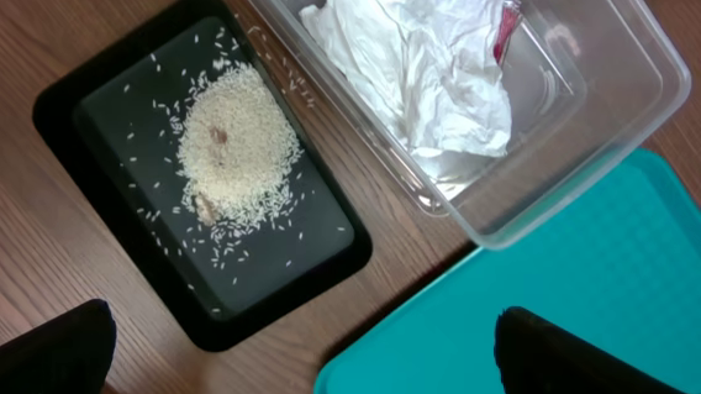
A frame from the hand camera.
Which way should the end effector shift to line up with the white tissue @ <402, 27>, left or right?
right
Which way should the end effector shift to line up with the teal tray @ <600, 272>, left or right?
right
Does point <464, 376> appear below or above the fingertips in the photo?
below
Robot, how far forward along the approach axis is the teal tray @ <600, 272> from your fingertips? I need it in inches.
9.9 inches
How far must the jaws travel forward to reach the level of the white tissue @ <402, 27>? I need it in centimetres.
27.3 centimetres
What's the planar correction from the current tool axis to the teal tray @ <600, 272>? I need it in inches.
right: 11.7 inches, then down: 7.4 inches
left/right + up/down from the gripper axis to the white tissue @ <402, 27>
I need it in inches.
right: 3.0 inches, then up: 1.6 inches
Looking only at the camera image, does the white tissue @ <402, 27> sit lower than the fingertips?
no
